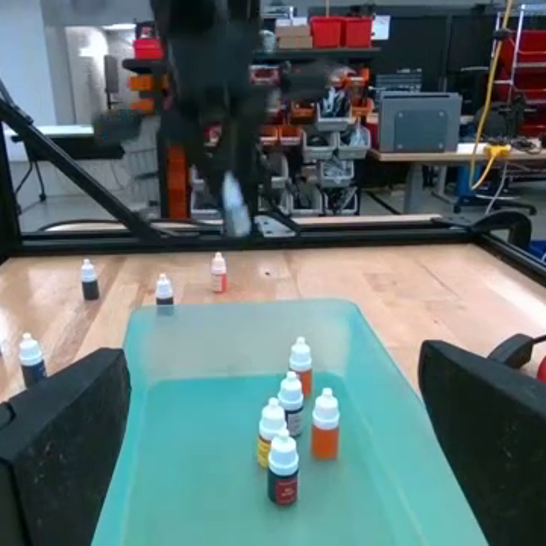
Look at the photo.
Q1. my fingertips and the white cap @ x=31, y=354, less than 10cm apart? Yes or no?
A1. no

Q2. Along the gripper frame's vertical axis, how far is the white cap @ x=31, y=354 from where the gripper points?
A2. down 14.6cm

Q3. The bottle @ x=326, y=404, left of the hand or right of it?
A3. right

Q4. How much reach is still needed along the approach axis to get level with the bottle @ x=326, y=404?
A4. approx. 17.5cm

